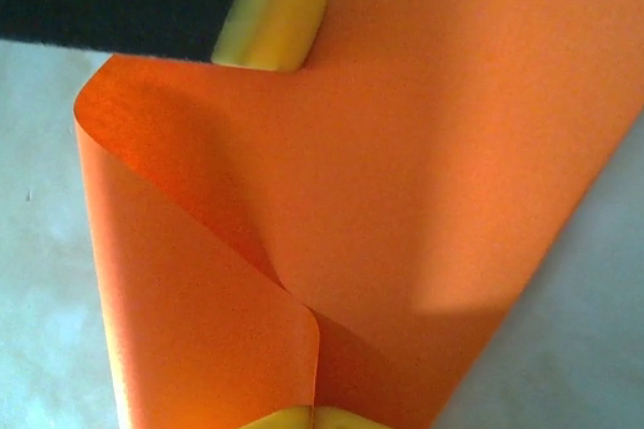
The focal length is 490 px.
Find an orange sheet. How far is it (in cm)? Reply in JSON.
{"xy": [395, 182], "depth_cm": 8.9}
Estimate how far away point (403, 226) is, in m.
0.09
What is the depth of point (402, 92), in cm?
8.9
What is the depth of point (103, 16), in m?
0.06
